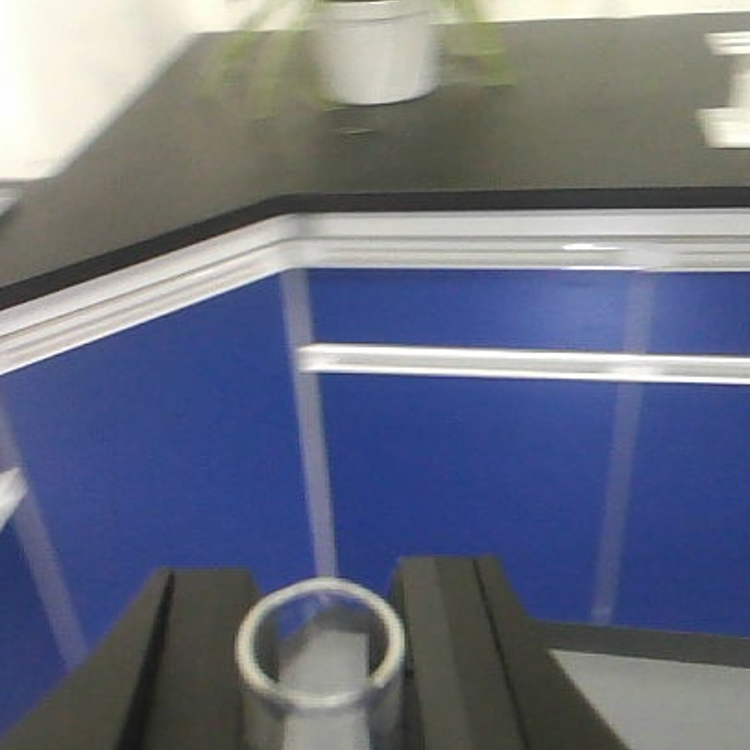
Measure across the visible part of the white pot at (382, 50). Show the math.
True size: about 15.5 cm
Endpoints: (316, 53), (436, 49)
Size in pixels = sqrt((436 - 316)^2 + (53 - 49)^2) = 120 px
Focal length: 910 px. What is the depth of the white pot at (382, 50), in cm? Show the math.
Distance = focal length * true size / size in pixels = 910 * 15.5 / 120 = 117.5 cm
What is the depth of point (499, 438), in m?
1.144
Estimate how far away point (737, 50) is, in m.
0.960
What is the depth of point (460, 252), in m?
1.008
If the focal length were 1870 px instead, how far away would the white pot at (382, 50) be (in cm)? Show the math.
Distance = focal length * true size / size in pixels = 1870 * 15.5 / 120 = 241.5 cm
